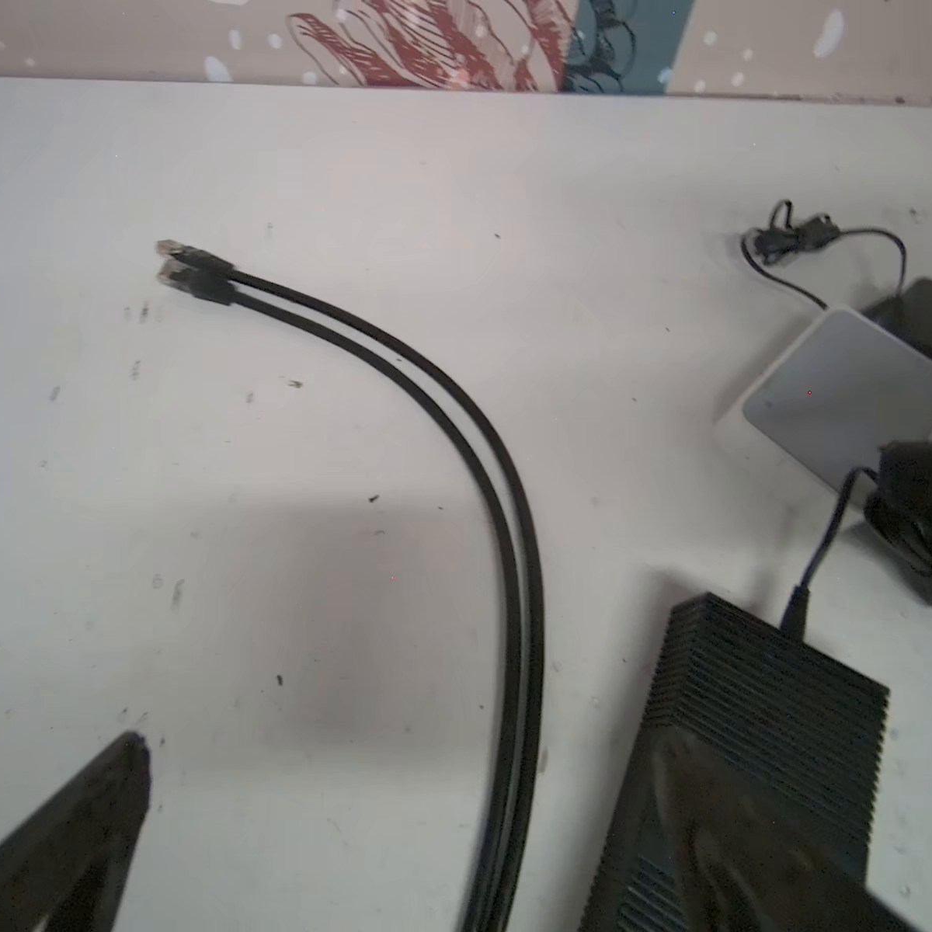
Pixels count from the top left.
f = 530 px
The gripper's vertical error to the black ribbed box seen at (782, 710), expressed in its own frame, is 6.7 cm down.
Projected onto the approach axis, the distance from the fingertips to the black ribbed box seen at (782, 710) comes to 6.1 cm.
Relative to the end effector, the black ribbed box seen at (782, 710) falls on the right.
